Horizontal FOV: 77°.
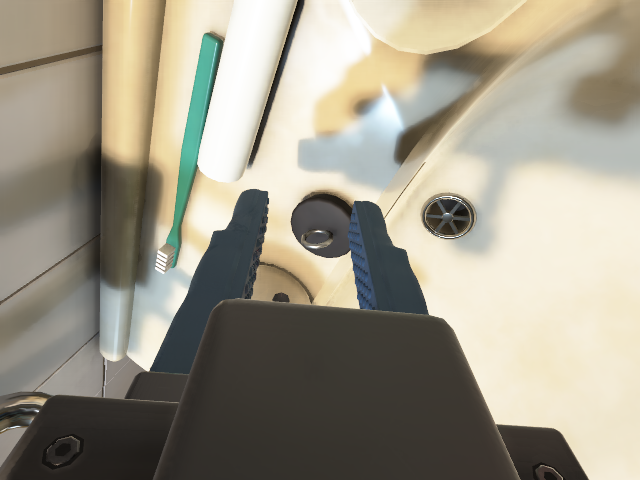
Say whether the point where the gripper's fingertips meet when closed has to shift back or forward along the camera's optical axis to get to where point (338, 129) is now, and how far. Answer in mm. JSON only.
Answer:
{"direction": "forward", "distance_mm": 34}

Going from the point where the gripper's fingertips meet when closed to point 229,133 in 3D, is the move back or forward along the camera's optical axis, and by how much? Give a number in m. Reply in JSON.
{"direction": "forward", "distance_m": 0.028}

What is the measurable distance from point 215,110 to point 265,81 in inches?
1.13

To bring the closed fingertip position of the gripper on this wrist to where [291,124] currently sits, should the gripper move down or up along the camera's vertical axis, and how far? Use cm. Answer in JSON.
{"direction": "up", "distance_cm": 5.0}

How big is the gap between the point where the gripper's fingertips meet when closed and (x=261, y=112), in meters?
0.064

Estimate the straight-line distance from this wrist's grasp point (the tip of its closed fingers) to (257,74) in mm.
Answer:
67

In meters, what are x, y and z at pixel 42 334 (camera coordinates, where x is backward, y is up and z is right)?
(-0.319, -0.076, -0.222)

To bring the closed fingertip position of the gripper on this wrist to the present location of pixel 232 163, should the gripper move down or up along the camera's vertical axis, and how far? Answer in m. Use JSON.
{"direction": "up", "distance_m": 0.029}

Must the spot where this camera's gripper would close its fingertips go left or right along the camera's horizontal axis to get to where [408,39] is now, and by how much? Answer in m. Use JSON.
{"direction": "right", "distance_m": 0.039}

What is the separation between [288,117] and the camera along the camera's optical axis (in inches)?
8.20

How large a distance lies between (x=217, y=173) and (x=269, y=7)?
86 mm

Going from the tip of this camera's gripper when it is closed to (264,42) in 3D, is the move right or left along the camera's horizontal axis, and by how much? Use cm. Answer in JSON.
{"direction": "left", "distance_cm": 1.9}

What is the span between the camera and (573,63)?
0.223 meters

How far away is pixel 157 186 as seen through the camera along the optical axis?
0.272 m

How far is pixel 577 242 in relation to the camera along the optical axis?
1.005 feet

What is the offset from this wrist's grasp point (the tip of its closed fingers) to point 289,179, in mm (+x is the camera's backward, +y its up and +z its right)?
(-62, 24, -13)

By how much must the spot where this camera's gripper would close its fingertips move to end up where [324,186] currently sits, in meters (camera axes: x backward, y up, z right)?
(-0.056, 0.019, 0.007)

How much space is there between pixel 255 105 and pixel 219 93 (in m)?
0.017

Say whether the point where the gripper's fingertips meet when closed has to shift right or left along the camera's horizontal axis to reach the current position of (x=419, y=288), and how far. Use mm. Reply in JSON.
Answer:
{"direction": "right", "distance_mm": 33}

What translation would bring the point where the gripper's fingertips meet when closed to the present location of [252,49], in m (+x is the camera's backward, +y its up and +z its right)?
(0.000, 0.069, -0.024)
